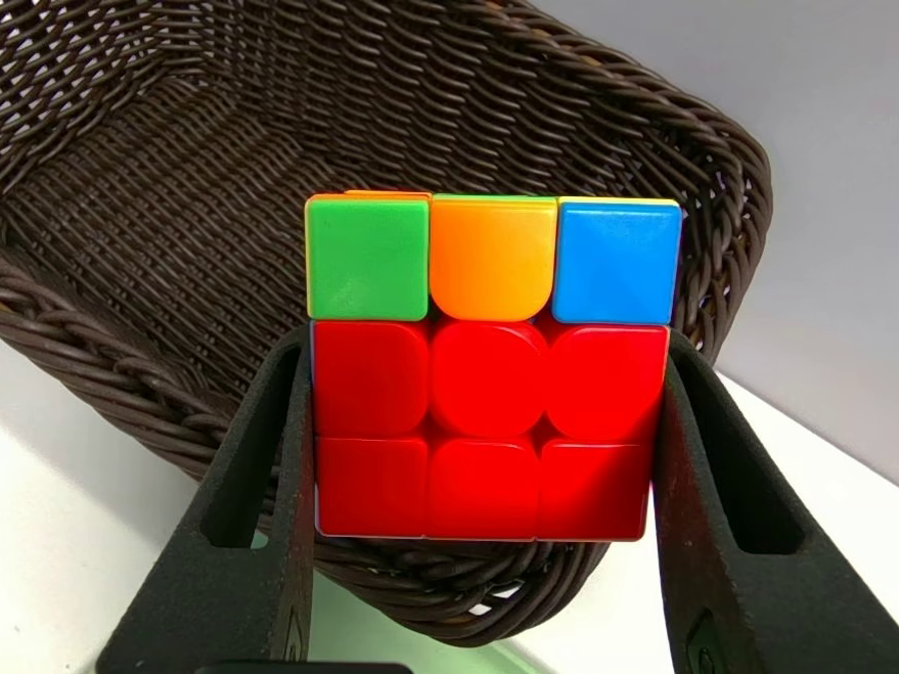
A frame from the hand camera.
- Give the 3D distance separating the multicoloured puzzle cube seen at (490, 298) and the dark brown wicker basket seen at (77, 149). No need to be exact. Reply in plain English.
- I get 0.25 meters.
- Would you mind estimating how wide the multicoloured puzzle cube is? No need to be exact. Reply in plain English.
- That'd be about 0.06 meters.
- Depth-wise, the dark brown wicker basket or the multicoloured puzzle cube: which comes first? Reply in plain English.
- The multicoloured puzzle cube is nearer the lens.
